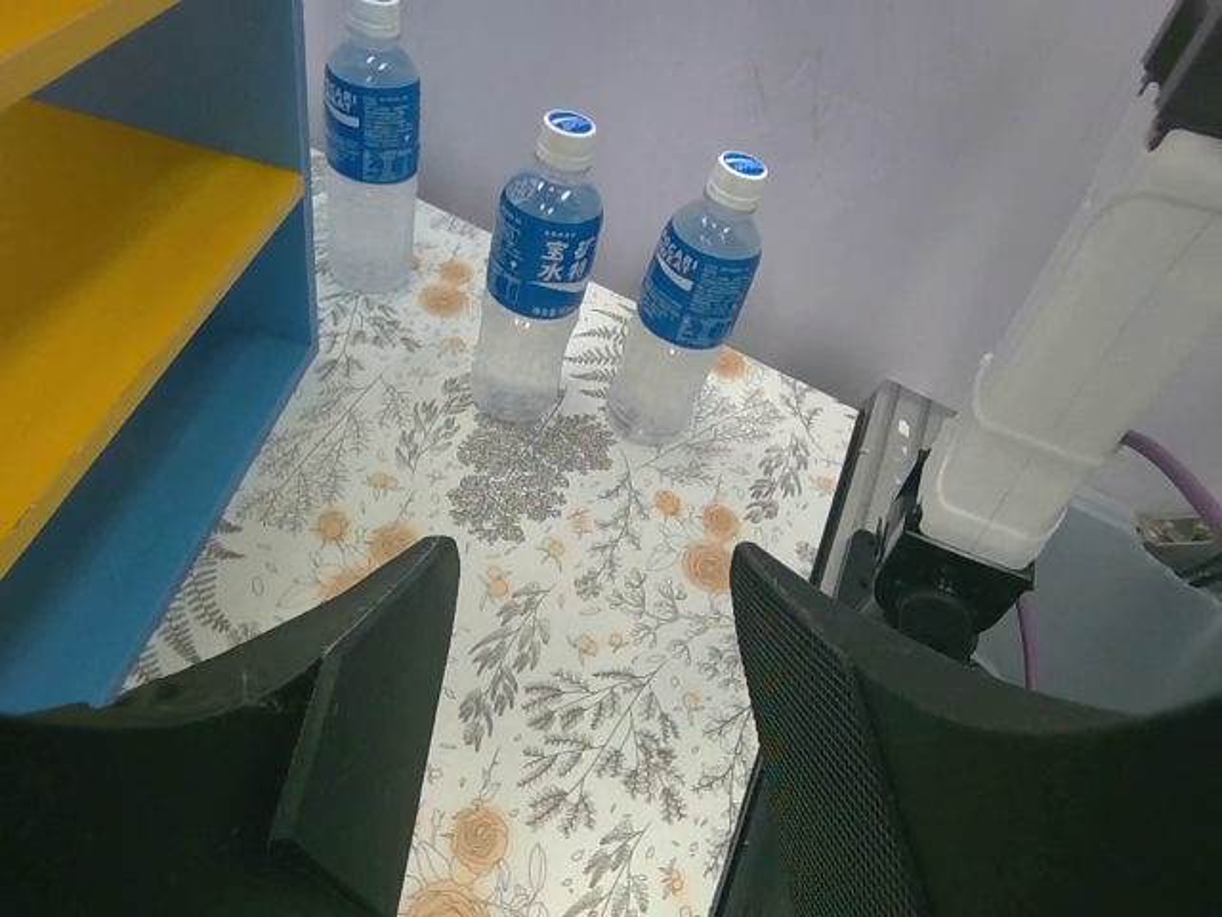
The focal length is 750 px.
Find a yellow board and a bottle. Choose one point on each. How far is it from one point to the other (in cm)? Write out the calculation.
Yellow board: at (128, 228), depth ≈ 36.3 cm
Bottle: at (707, 258), depth ≈ 43.8 cm
Difference in the image plane ≈ 29.4 cm
Depth difference = 43.8 - 36.3 = 7.5 cm
Straight-line distance = √(difference in the image plane² + depth difference²) = √(29.4² + 7.5²) = 30.3 cm
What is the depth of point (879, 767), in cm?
7.1
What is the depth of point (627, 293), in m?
0.706
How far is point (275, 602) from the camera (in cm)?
40.8
